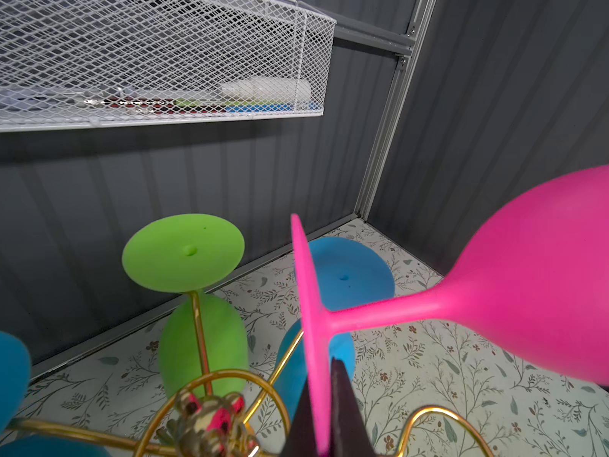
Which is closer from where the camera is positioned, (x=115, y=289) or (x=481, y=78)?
(x=115, y=289)

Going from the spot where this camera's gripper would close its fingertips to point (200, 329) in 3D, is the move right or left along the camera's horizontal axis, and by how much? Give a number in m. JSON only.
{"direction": "left", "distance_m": 0.067}

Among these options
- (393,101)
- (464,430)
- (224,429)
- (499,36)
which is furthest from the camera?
(393,101)

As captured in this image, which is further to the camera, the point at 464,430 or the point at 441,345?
the point at 441,345

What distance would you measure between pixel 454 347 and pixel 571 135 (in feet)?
1.47

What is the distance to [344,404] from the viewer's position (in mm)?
70

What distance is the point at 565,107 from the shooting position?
44.3 cm

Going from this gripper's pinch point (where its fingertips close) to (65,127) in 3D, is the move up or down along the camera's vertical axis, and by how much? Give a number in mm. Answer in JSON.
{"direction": "up", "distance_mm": 121}

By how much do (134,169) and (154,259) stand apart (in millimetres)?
257

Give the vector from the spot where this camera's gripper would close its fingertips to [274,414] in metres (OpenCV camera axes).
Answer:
(-0.050, 0.208, 0.292)

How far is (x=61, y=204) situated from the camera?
34.3cm

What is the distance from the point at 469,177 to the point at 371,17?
40.2cm

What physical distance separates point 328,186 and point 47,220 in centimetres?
53.6

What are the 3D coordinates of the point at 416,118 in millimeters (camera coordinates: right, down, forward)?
(302, -275, 661)

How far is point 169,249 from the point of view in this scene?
18.9 centimetres

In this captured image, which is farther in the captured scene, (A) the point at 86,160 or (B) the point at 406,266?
(B) the point at 406,266

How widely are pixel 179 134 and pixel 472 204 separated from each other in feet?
2.13

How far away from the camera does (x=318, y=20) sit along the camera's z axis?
29.3cm

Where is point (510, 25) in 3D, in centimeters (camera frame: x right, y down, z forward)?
(40.6, -37.4, 47.2)

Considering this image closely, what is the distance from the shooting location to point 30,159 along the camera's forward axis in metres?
0.30

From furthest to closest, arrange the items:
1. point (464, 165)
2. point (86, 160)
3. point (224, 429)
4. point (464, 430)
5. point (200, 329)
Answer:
point (464, 165) > point (464, 430) > point (86, 160) > point (200, 329) > point (224, 429)

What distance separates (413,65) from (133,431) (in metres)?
0.85

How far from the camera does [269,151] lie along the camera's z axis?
511mm

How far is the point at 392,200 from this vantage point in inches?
31.09

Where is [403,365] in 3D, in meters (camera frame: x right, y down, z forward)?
(0.186, 0.239, 0.464)

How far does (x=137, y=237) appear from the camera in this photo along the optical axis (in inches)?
7.46

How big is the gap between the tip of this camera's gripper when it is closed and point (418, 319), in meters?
0.04
